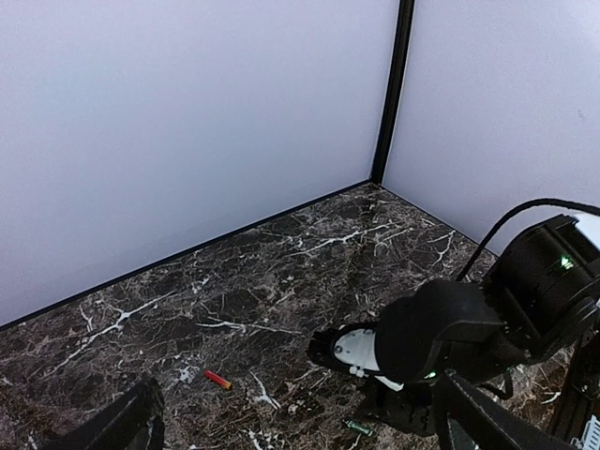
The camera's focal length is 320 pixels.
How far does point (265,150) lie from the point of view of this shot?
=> 67.9 centimeters
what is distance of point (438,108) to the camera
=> 77.2 centimeters
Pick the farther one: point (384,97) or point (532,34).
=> point (384,97)
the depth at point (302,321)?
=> 51.6 centimeters
